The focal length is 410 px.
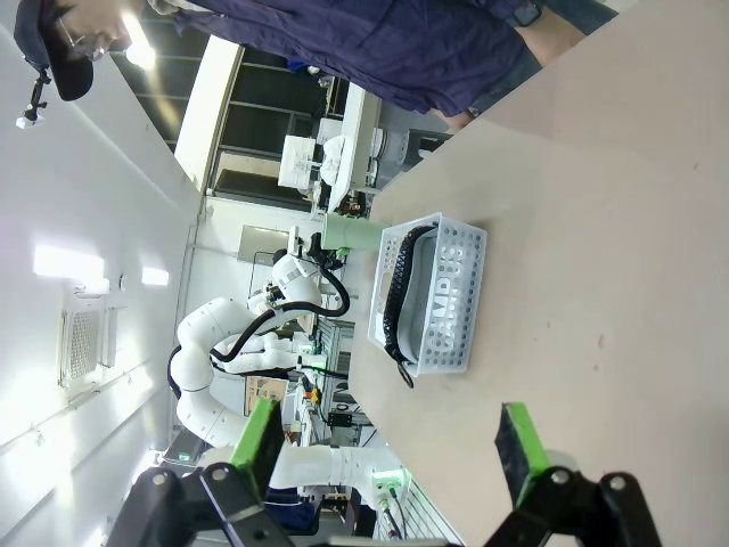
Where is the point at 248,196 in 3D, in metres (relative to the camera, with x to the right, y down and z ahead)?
(-1.361, -1.001, 4.676)

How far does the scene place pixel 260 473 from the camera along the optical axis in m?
0.11

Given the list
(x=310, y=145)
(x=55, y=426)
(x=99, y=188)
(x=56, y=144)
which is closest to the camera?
(x=56, y=144)

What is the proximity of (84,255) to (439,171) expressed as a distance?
96.90 inches

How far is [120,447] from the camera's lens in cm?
293.3

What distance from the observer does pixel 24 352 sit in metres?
1.66

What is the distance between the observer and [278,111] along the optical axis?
4.51 m

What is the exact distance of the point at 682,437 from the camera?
206 millimetres

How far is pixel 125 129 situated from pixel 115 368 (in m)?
1.85

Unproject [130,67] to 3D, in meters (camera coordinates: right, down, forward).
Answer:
(-2.659, -2.428, 3.722)

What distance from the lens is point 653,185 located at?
26.4cm

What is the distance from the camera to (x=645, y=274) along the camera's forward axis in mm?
268

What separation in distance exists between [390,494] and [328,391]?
1304 millimetres

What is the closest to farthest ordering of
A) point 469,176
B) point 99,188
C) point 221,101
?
point 469,176 < point 99,188 < point 221,101

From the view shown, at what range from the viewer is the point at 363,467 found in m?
1.02

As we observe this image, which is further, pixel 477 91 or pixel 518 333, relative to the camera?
pixel 477 91

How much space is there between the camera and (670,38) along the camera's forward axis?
9.04 inches

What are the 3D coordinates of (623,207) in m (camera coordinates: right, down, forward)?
(0.218, -0.062, 0.297)

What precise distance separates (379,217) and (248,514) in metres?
1.10

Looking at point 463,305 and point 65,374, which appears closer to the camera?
point 463,305

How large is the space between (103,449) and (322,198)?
9.169ft

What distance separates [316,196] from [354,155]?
2.01 meters

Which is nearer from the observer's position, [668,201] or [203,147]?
[668,201]
